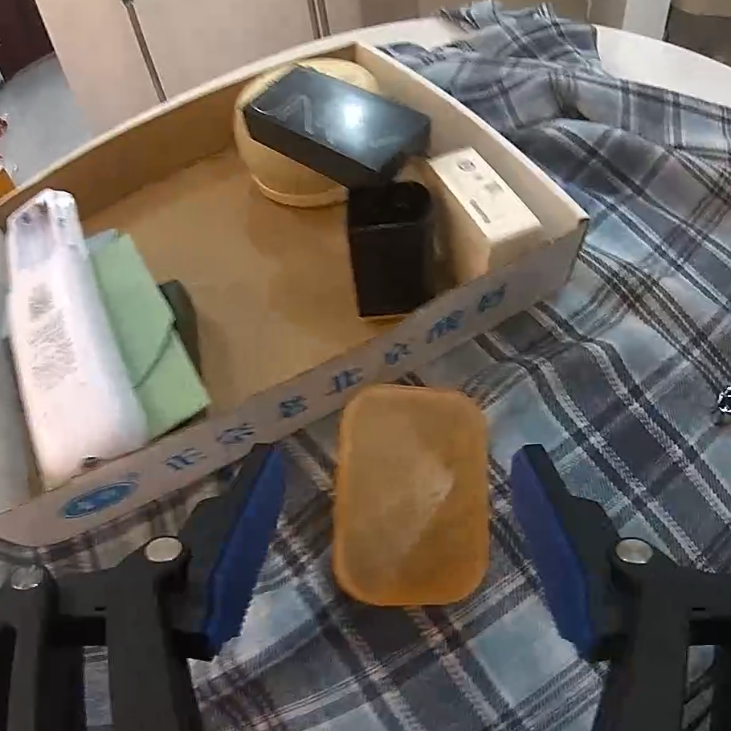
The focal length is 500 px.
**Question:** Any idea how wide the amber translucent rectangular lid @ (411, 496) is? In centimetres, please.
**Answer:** 4.2 cm

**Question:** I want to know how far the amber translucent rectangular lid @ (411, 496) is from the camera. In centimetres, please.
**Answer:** 12.4 cm

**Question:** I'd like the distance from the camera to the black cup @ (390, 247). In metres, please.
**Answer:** 0.165 m

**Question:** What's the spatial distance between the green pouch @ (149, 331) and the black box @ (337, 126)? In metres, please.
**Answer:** 0.100 m

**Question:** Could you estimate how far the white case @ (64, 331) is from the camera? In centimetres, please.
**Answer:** 14.0 cm

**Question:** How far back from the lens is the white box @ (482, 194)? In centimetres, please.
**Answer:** 16.4 cm

